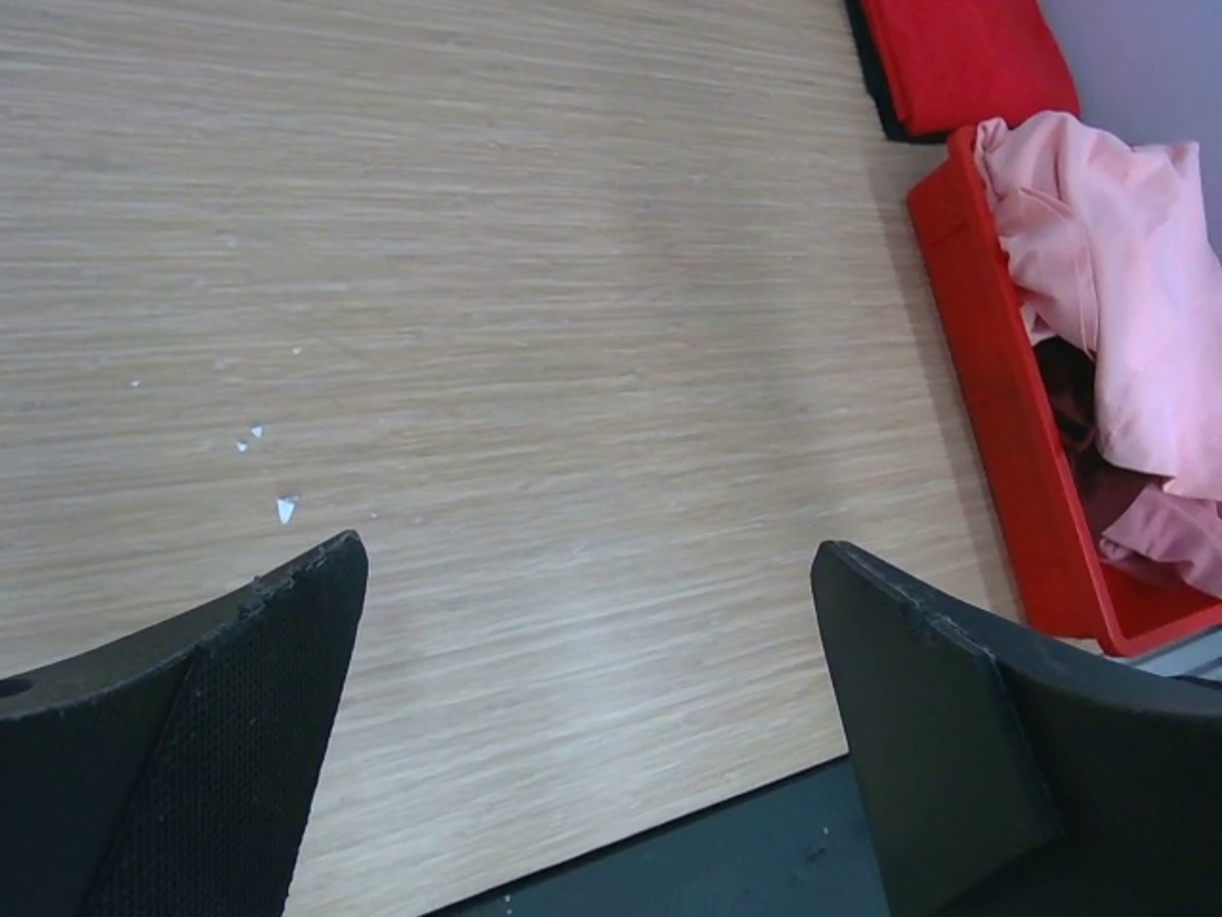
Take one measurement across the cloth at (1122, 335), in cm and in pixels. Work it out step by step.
Real size ≈ 27.7 cm
Edges: (1082, 125), (1150, 474)
Size in the image = √((1150 - 1082)² + (474 - 125)²) = 356 px
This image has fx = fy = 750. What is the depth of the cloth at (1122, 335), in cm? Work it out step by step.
Depth = focal length · real size / size in the image = 750 · 27.7 / 356 = 58.4 cm
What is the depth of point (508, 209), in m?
0.501
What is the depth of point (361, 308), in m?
0.444
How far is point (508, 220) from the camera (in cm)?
49.9
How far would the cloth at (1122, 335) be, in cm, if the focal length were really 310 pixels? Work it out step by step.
Depth = focal length · real size / size in the image = 310 · 27.7 / 356 = 24.1 cm
